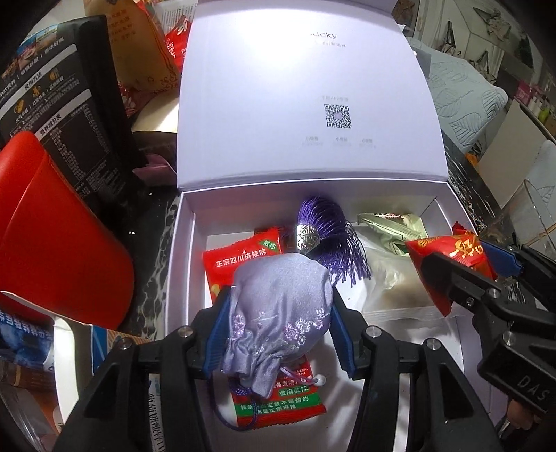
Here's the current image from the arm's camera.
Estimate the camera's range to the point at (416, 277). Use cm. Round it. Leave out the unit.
14
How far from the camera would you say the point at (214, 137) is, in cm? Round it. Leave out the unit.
12
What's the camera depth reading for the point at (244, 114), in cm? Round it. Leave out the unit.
12
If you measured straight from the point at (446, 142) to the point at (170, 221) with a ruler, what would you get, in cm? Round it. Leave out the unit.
49
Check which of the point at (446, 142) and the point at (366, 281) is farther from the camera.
point at (446, 142)
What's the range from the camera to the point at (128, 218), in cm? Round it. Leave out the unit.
19
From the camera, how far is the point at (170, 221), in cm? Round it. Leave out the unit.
19
